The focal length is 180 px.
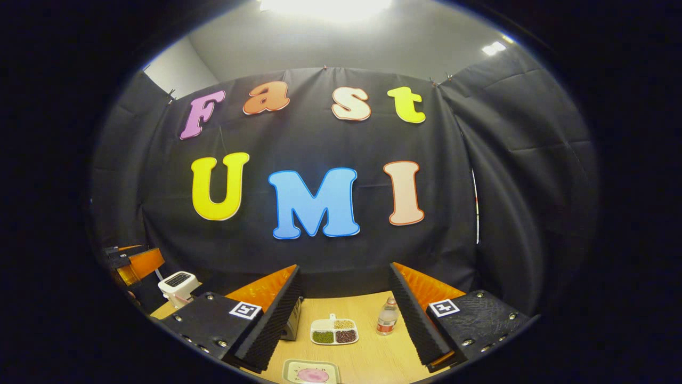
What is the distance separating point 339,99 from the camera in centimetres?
67.9

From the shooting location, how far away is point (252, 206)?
0.601 metres

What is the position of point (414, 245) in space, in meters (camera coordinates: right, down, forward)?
(0.321, 0.250, 0.675)

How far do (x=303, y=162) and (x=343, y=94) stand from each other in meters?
0.441

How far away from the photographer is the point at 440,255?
2.248 feet

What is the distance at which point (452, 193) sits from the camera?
0.687 m

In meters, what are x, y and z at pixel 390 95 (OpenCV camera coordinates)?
(0.252, -0.590, 0.713)

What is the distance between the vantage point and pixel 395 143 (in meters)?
0.689

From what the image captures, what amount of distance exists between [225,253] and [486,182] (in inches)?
49.24

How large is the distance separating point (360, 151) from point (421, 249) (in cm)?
56.4

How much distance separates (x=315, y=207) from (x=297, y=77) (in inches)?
30.39

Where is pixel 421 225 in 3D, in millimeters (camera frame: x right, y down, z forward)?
(348, 147, 681)

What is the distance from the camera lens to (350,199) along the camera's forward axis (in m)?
0.646

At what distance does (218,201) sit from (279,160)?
0.335m

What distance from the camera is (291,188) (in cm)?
62.1

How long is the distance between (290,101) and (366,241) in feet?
2.554

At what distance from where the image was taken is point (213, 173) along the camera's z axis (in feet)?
1.901

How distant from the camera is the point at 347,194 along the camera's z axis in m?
0.646
